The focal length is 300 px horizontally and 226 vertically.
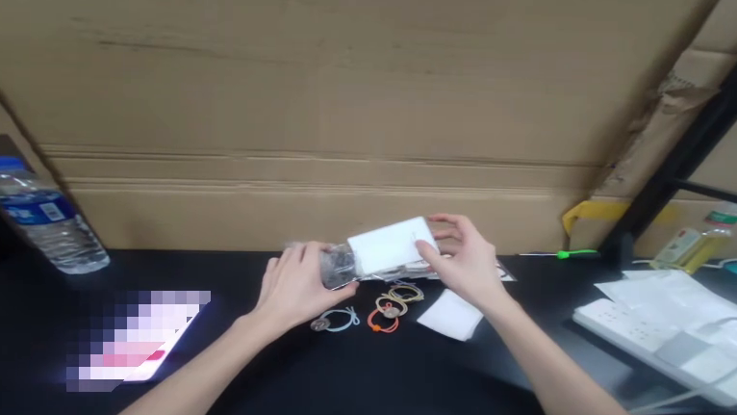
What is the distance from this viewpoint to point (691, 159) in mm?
482

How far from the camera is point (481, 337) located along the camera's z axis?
1.136 ft

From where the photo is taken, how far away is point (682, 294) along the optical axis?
43.2cm

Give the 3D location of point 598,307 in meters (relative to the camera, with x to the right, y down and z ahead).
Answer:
(0.341, 0.190, 0.389)

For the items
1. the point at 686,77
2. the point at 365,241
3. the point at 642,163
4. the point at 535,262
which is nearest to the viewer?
the point at 365,241

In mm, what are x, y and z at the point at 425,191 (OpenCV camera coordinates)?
(103, -36, 542)

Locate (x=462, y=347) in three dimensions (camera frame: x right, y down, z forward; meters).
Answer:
(0.121, 0.235, 0.336)

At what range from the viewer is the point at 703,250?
53.0cm

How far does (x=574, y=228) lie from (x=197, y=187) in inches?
28.43

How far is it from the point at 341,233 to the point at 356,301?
187 mm

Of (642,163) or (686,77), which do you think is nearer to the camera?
(686,77)

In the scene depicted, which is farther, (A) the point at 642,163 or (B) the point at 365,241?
(A) the point at 642,163

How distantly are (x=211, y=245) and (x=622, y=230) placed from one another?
814 millimetres

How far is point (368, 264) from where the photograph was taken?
1.250 ft

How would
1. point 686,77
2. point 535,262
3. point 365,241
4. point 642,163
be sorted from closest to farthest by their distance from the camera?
point 365,241
point 686,77
point 642,163
point 535,262

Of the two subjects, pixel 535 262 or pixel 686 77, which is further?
pixel 535 262

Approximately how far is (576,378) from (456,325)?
0.511 feet

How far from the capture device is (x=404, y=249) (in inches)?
14.65

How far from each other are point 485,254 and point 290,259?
23.4 cm

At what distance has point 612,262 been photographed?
1.822ft

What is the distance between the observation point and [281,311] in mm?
313

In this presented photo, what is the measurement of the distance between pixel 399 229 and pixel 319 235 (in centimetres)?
22.5

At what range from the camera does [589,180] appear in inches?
22.16
